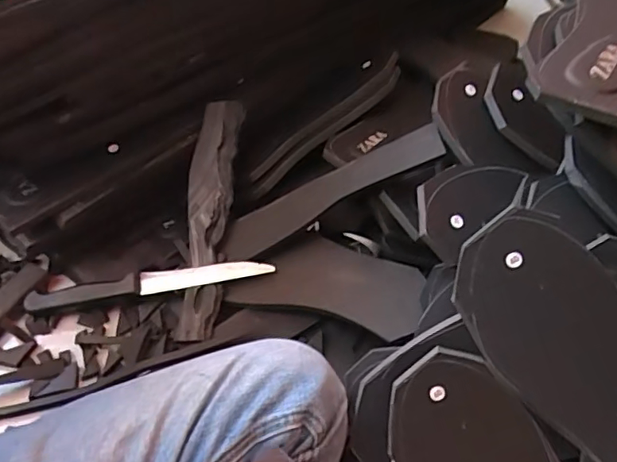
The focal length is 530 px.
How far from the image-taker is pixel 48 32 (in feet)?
1.441

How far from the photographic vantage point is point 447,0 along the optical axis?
768 mm

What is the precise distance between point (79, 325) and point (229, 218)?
7.56 inches

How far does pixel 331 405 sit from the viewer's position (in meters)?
0.392

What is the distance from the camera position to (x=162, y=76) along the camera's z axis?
556mm

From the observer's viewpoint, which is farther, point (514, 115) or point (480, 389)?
point (514, 115)

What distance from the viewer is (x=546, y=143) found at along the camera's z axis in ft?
1.625

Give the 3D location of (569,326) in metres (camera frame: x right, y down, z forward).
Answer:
(0.183, 0.067, 0.371)

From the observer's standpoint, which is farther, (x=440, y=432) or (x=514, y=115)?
(x=514, y=115)

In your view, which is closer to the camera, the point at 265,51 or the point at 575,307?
the point at 575,307

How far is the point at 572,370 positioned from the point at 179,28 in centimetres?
46.0

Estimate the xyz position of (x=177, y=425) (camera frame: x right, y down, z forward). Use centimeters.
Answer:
(-9.0, 13.4, 36.5)

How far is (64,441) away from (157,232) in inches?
11.49

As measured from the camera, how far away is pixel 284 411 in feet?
1.211

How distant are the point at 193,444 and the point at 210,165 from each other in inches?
12.30

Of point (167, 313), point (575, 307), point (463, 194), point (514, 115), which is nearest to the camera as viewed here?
point (575, 307)

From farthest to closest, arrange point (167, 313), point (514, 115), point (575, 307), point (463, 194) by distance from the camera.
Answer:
1. point (167, 313)
2. point (514, 115)
3. point (463, 194)
4. point (575, 307)

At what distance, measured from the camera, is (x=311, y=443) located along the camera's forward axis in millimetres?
379

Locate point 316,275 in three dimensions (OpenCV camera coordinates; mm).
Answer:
(7, 45, 526)

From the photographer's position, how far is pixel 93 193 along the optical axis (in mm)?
545

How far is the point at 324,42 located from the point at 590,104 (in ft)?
1.244

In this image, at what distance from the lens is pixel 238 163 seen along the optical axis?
590 millimetres
